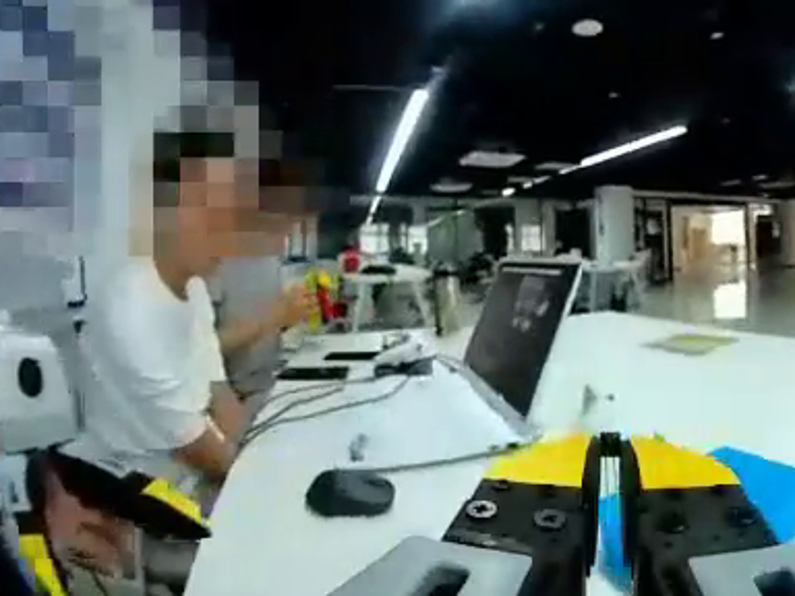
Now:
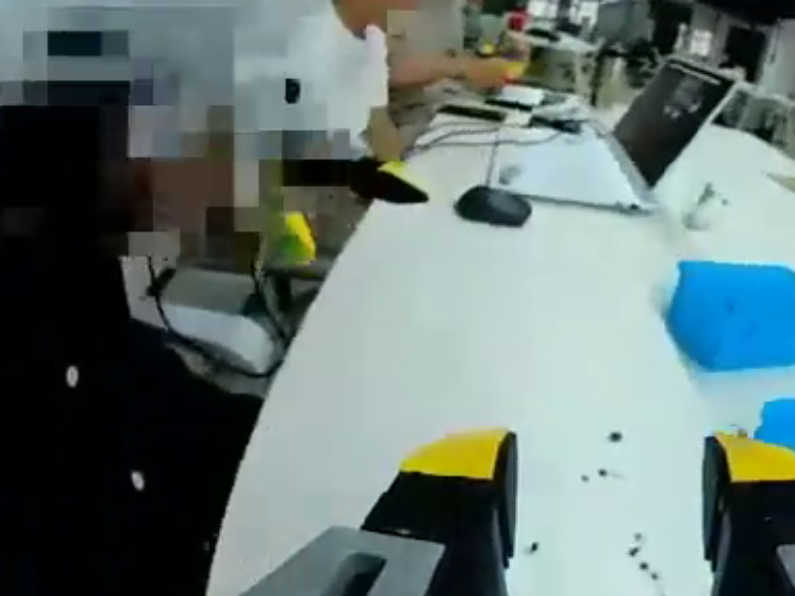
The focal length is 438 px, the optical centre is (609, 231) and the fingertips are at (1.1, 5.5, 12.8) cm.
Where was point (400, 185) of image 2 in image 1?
[190, 523]
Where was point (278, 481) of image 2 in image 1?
out of view
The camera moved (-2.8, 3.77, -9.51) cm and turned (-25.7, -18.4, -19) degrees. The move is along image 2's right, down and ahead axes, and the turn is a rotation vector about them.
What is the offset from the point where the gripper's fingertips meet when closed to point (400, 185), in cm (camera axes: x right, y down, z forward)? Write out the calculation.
Match in image 1: (190, 523)
Lens distortion: too large to triangulate
Estimated depth ≈ 30.4 cm
Right of the camera ≈ -15.8 cm
Down from the camera ≈ -3.5 cm
From the fingertips = (right, down, depth) − fingertips = (-15.8, -3.5, 30.4) − (1.1, 5.5, 12.8) = (-16.9, -9.0, 17.6) cm
Between the fingers? no
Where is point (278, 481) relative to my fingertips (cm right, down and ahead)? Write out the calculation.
Match in image 1: out of view, so can't triangulate
Estimated depth ≈ 18.1 cm
Right of the camera ≈ -20.8 cm
Down from the camera ≈ 15.7 cm
From the fingertips = (right, down, depth) − fingertips = (-20.8, 15.7, 18.1) − (1.1, 5.5, 12.8) = (-21.9, 10.2, 5.3) cm
Between the fingers? no
